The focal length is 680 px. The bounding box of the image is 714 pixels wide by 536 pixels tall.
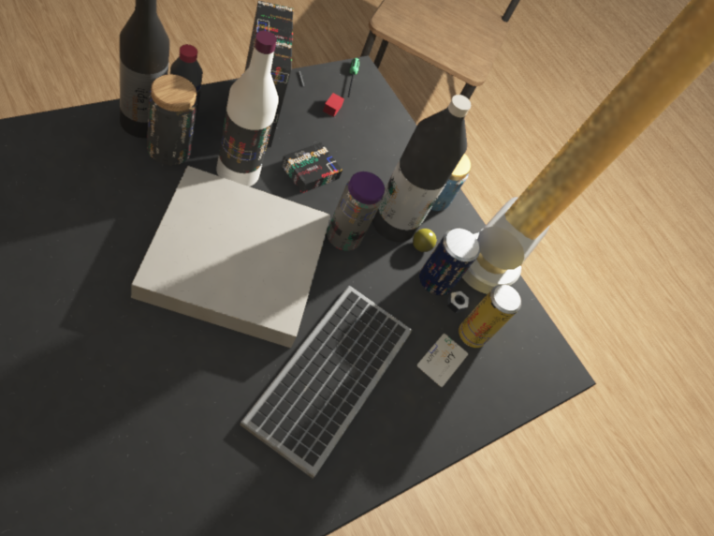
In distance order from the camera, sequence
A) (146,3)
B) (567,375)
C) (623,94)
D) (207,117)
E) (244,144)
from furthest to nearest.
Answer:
(207,117) > (567,375) > (244,144) > (146,3) > (623,94)

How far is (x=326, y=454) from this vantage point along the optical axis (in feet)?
3.215

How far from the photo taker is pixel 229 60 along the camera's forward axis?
264.3cm

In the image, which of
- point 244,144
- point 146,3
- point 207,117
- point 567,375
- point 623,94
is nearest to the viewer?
point 623,94

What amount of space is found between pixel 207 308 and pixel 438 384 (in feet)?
1.280

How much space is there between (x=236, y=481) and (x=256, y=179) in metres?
0.532

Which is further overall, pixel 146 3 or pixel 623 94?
pixel 146 3

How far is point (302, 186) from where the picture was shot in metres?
1.225

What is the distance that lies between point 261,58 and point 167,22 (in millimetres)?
1879

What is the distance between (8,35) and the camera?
7.878 feet

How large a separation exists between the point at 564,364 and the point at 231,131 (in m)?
0.699

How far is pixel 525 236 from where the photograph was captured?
3.679ft

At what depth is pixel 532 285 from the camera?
2475mm

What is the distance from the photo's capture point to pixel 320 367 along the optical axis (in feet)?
3.445

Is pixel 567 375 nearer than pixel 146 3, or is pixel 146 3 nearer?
pixel 146 3

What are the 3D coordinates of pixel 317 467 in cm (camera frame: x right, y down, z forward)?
(-5.6, 28.3, 96.7)

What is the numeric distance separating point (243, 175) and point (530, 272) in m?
1.577

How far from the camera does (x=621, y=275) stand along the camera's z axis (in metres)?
2.628

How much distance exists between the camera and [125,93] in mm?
1125

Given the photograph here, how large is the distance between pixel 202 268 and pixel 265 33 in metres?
0.362

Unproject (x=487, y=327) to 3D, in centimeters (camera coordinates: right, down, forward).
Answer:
(21.1, 9.7, 110.3)

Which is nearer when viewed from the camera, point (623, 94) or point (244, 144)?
point (623, 94)

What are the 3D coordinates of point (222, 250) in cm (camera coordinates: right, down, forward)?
(-21.3, -2.7, 107.9)
